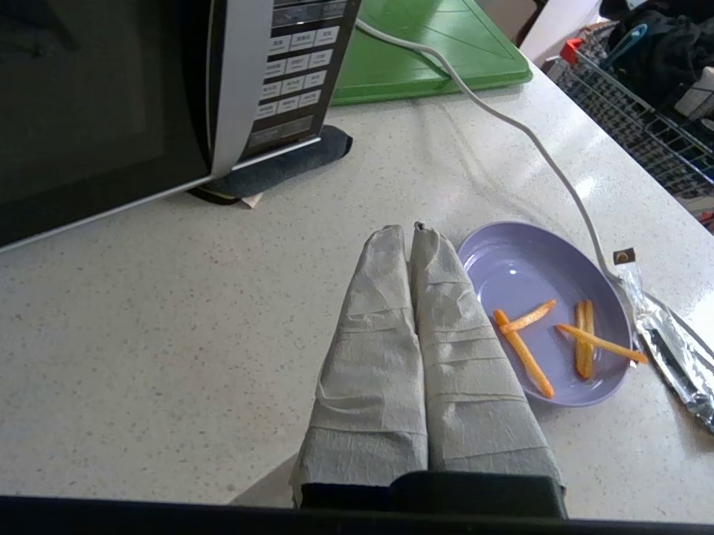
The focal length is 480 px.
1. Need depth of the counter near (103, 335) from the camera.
353 millimeters.
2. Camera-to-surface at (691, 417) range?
488 millimeters.
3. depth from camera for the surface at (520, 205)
574 millimeters.
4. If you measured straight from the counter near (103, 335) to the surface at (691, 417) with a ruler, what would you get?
557 millimeters.
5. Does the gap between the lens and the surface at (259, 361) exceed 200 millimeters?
Yes.
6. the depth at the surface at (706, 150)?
965 millimeters.
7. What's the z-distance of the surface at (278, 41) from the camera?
341 millimeters.
